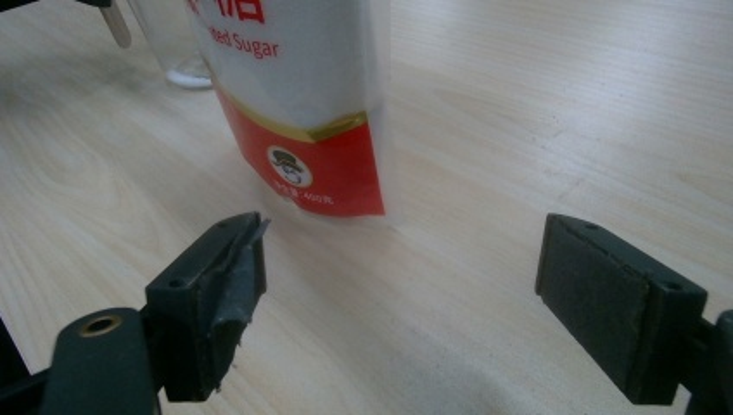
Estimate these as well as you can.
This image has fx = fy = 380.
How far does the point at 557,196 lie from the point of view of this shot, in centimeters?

18.2

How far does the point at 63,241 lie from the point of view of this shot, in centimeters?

19.1

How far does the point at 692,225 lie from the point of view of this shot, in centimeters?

16.4

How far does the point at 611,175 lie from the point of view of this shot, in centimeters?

18.8

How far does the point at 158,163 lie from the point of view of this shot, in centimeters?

22.7

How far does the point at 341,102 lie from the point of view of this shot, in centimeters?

12.2

